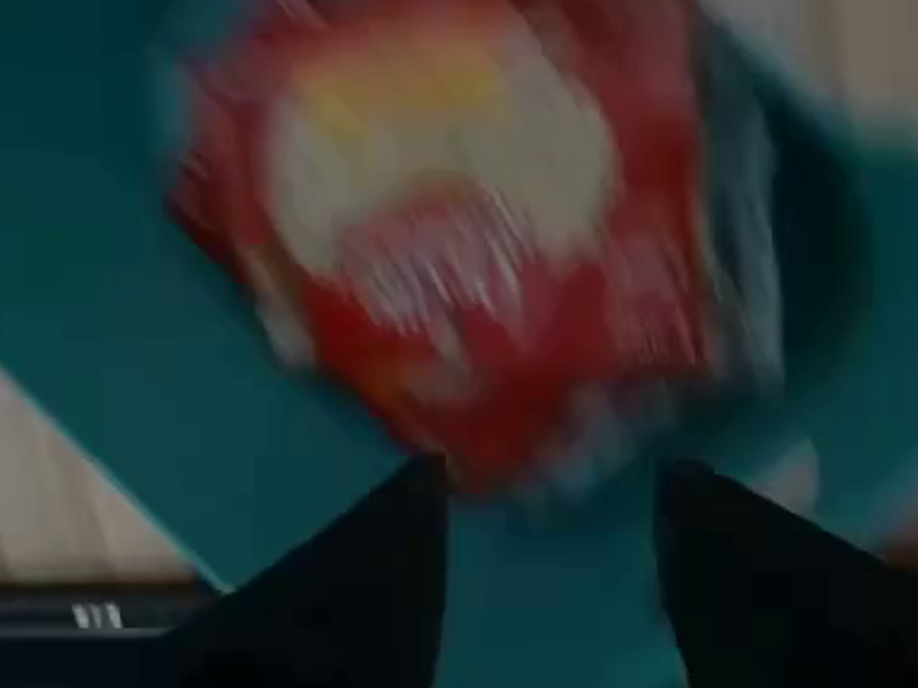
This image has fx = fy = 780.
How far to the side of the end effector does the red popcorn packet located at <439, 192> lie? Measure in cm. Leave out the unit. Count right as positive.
-2.4
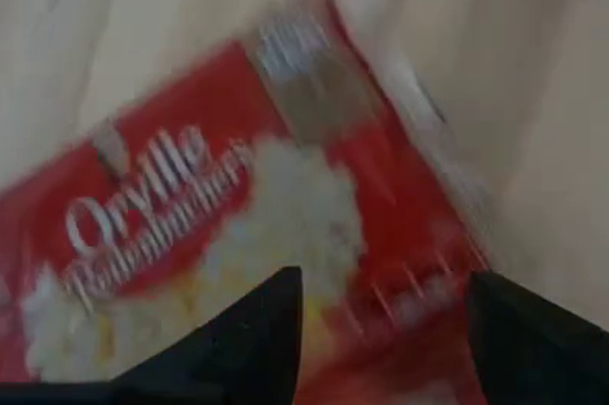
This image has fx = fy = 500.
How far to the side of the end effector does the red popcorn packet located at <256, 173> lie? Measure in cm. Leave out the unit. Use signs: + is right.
-3.5
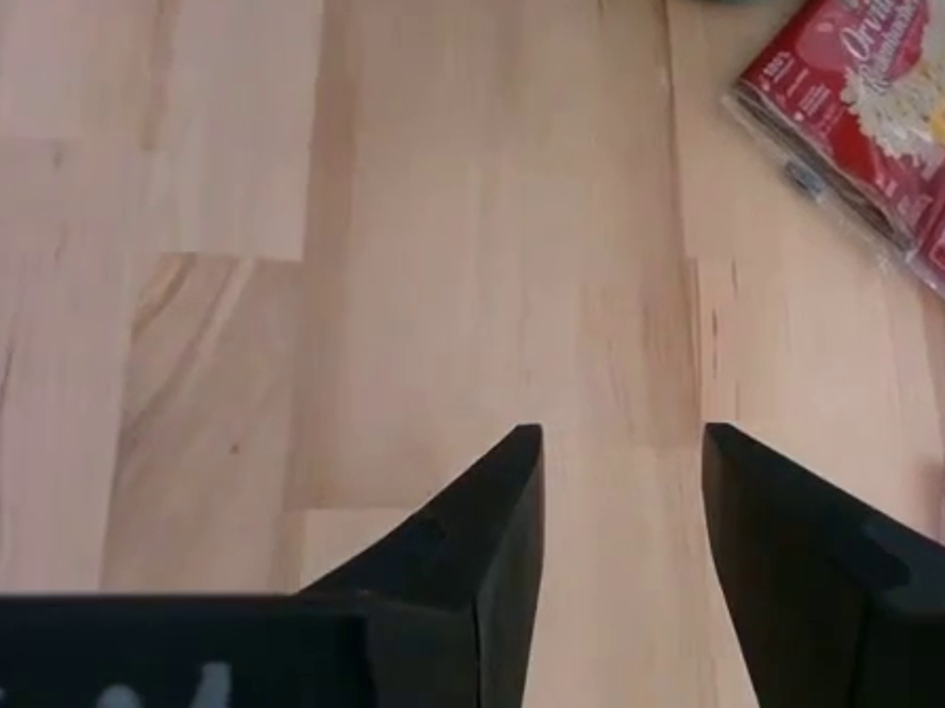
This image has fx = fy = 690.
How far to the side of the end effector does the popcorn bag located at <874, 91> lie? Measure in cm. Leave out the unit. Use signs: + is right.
+12.4
